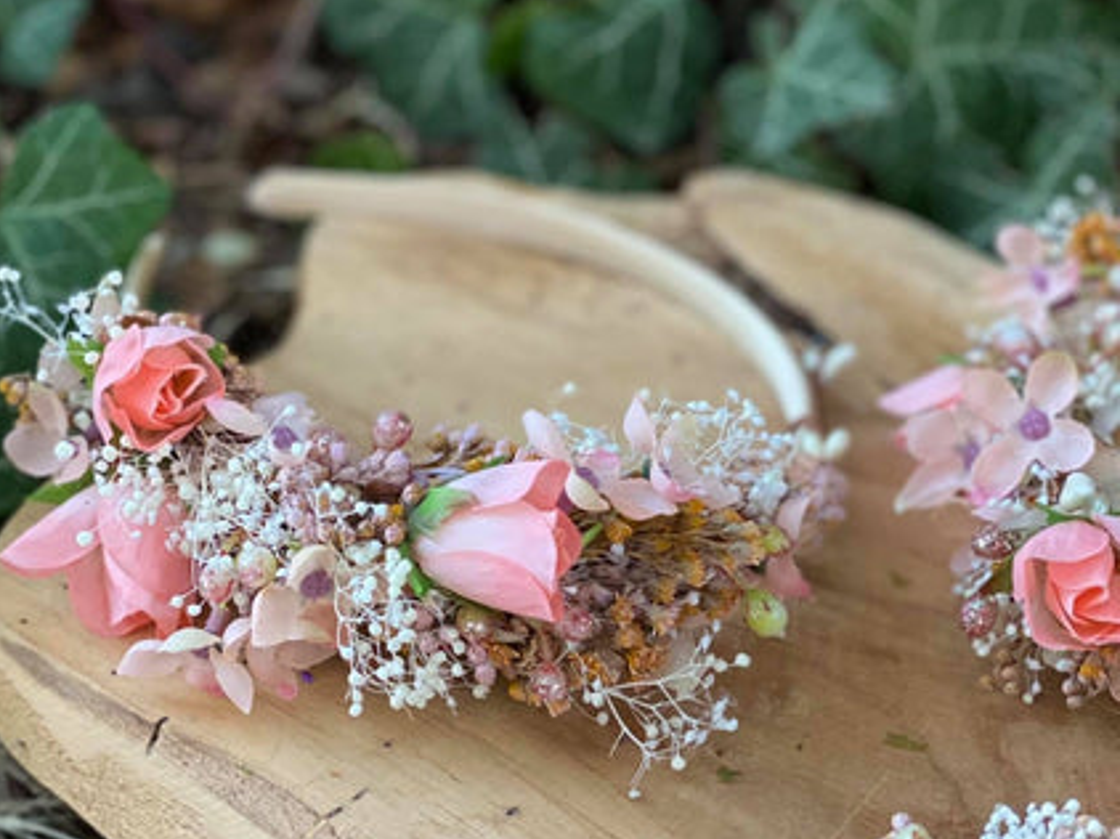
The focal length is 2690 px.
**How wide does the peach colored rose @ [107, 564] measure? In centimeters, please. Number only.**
3.0

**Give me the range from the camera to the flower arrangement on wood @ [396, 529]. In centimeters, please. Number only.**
45.1

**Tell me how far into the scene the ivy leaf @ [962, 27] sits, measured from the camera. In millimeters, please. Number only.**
683

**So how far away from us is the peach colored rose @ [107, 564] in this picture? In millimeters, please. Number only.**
466

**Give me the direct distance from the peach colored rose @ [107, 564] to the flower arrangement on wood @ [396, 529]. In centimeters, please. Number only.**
5.3

